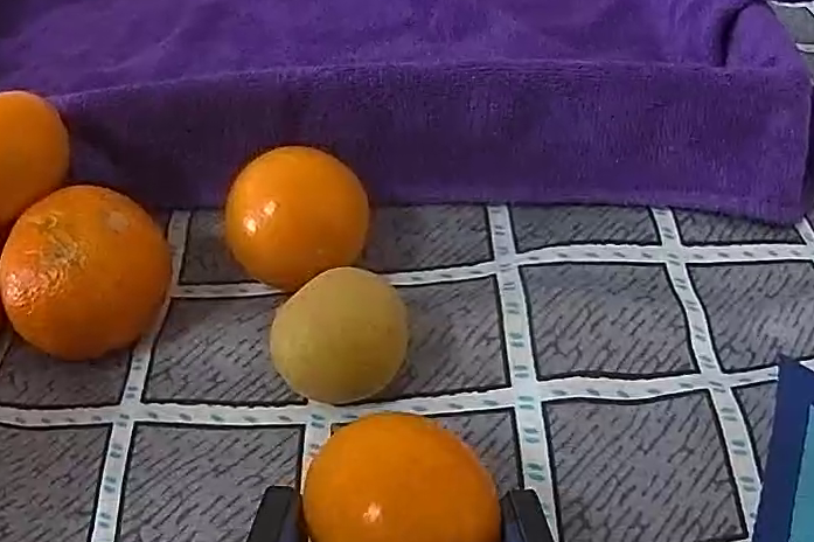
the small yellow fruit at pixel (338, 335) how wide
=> Close to 0.028 m.
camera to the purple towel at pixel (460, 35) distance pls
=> Estimated at 0.234 m.
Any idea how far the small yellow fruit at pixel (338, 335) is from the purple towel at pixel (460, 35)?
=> My estimate is 0.144 m.
